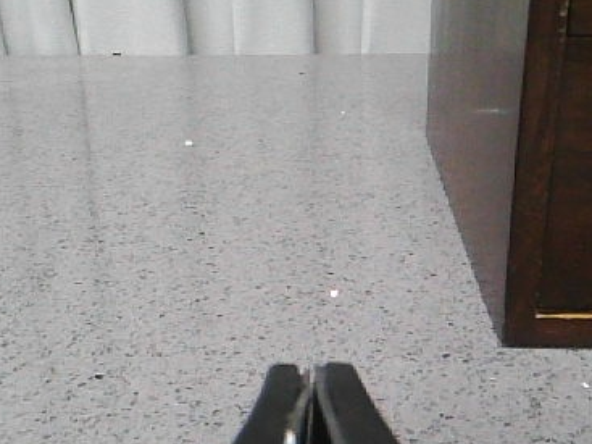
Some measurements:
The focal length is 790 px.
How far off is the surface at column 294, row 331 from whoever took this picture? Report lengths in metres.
0.31 m

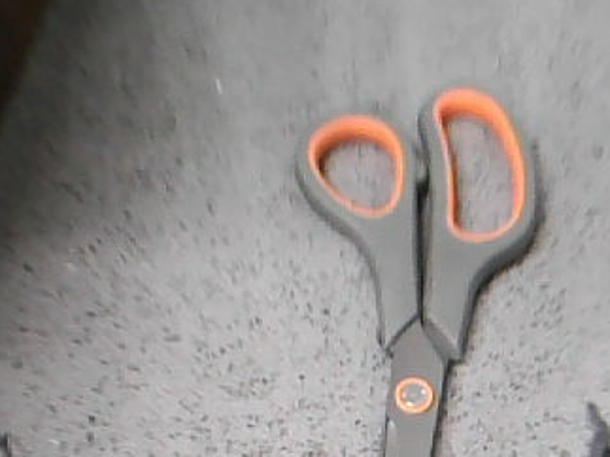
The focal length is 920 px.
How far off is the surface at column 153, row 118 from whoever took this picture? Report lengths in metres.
0.33 m

